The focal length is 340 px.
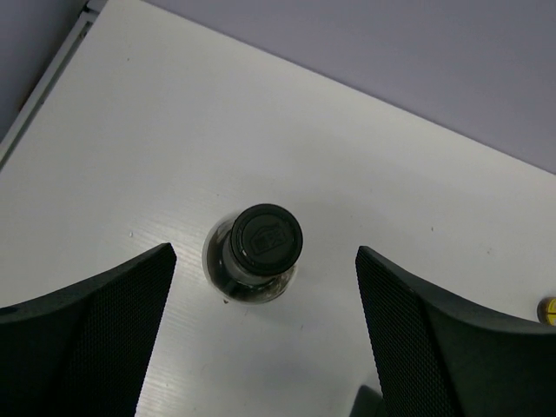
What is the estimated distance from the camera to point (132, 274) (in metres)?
0.109

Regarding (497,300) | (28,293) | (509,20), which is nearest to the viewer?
(509,20)

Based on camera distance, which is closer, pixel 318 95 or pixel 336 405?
pixel 336 405

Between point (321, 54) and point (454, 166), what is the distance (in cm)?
22.6

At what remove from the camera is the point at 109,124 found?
0.390 m

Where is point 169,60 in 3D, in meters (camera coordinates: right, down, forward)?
(-0.132, -0.186, 0.418)

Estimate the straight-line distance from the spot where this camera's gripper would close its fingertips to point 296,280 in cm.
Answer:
24.1

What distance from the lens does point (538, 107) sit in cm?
38.3

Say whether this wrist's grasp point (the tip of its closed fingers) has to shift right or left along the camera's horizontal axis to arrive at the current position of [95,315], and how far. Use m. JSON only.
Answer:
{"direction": "left", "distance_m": 0.041}

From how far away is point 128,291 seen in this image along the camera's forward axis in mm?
105

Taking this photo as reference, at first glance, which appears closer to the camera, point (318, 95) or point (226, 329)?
point (226, 329)

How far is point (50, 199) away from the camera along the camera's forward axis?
0.362 metres

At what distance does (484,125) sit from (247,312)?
1.244 feet

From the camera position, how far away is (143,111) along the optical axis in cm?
39.9

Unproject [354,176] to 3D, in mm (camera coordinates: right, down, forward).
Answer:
(95, -42, 419)

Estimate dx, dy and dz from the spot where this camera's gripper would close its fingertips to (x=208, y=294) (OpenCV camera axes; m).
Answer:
(-0.068, 0.073, 0.215)

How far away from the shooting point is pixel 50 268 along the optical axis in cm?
34.8

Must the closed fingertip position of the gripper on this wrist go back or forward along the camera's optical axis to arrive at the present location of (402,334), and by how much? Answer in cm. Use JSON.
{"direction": "back", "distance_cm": 5.4}

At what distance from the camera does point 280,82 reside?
1.417ft

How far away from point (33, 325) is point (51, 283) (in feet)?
1.110

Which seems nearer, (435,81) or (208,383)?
(208,383)

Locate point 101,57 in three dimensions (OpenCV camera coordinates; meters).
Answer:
(-0.212, -0.185, 0.407)

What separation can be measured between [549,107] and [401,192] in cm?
18.3

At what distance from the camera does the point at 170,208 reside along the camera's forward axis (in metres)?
0.378

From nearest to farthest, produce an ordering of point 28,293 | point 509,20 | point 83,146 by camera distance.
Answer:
point 509,20, point 28,293, point 83,146

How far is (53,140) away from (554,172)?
25.37 inches

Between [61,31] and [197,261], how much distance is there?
1.225 ft
